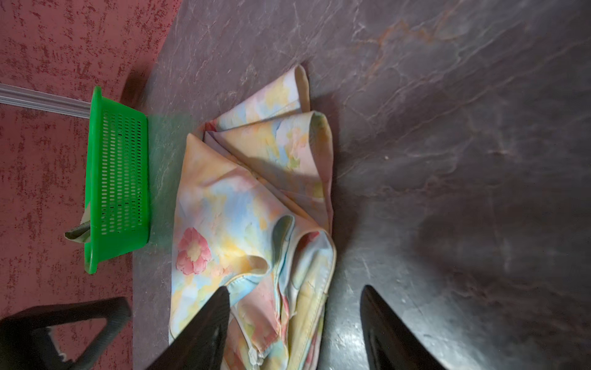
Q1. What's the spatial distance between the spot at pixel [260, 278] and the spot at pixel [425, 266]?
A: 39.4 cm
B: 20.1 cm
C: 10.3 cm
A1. C: 10.3 cm

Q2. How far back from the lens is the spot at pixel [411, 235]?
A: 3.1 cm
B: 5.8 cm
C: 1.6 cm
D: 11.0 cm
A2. D: 11.0 cm

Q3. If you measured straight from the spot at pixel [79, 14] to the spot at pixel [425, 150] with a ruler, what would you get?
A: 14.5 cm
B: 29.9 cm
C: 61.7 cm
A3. C: 61.7 cm

